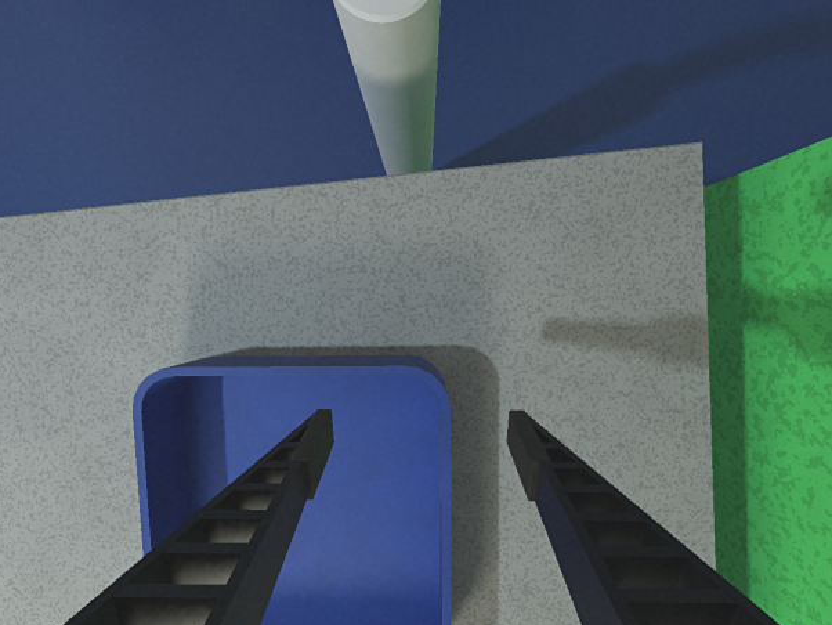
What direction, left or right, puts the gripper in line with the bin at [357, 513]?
left
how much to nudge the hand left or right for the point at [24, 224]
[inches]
13.5 to the left
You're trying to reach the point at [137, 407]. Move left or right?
left
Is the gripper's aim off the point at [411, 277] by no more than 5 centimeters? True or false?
True.
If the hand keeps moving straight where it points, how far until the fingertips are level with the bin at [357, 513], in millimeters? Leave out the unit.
131
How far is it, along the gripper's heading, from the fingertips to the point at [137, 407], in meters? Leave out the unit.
0.108
